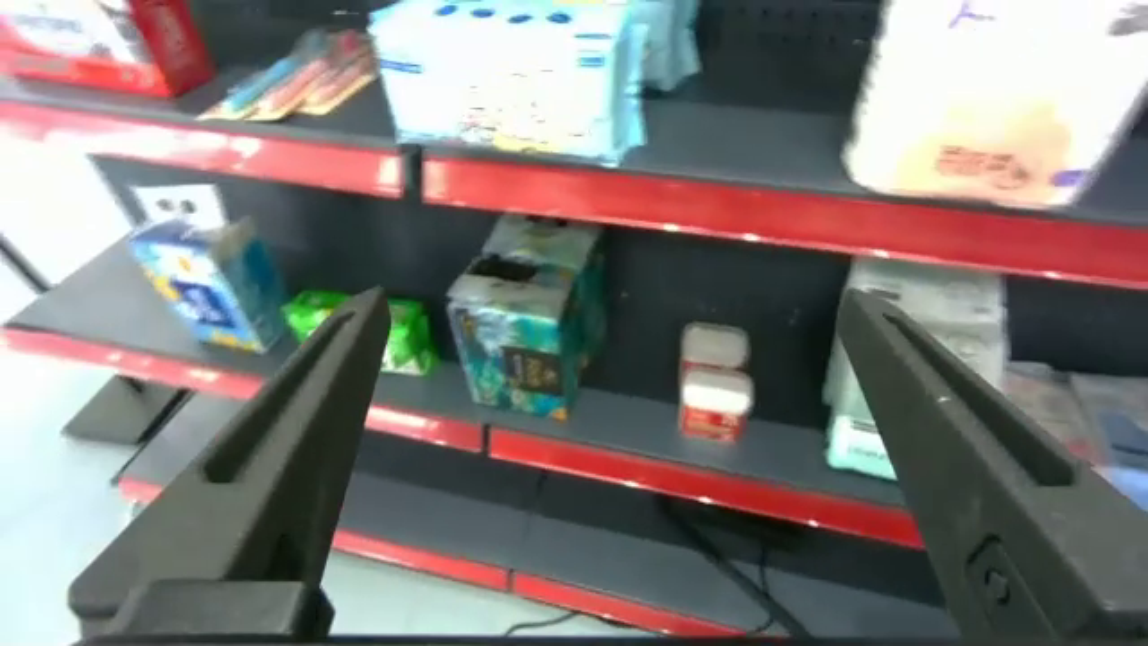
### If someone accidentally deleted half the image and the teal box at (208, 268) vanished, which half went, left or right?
Left.

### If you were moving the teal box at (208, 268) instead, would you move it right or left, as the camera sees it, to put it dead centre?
Right.

